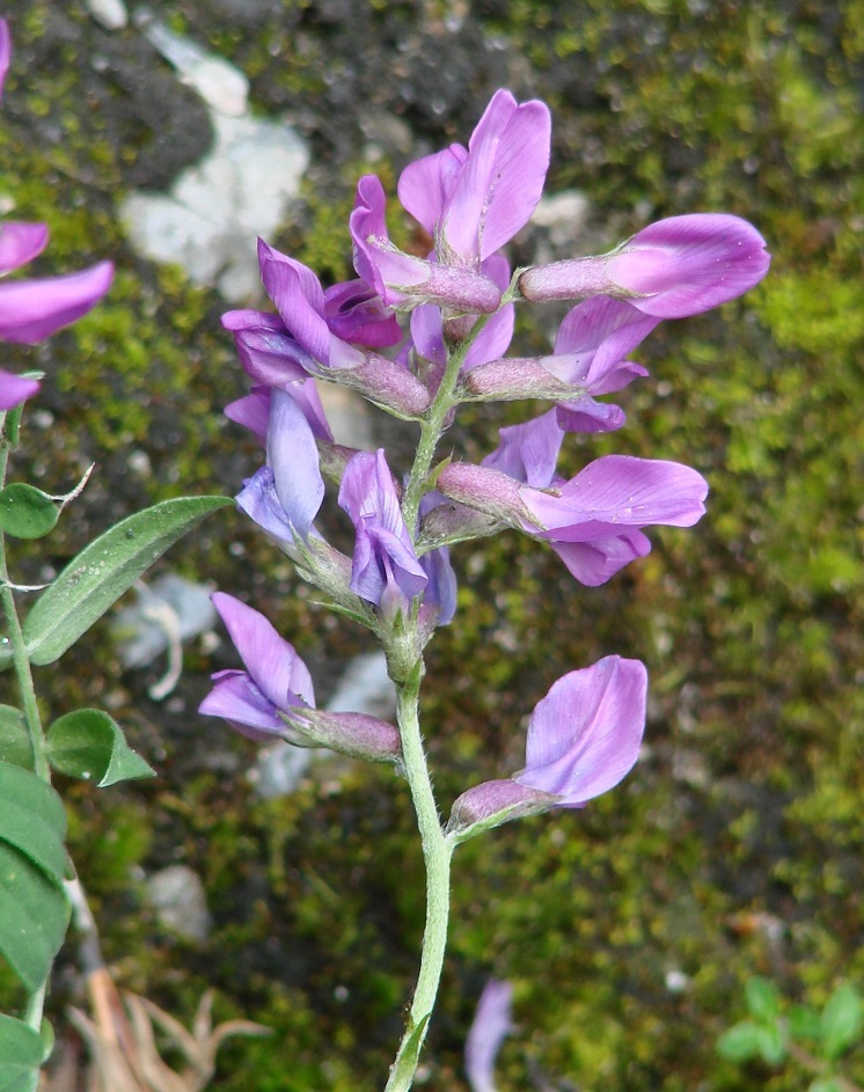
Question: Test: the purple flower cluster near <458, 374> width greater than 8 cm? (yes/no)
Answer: no

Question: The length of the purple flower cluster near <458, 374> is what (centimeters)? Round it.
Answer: 5 cm

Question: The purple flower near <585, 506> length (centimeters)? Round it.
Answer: 2 cm

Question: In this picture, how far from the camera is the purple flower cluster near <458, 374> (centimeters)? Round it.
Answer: 12 cm

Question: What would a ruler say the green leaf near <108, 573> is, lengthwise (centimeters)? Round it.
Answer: 2 cm

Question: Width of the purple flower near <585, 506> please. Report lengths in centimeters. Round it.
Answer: 1 cm

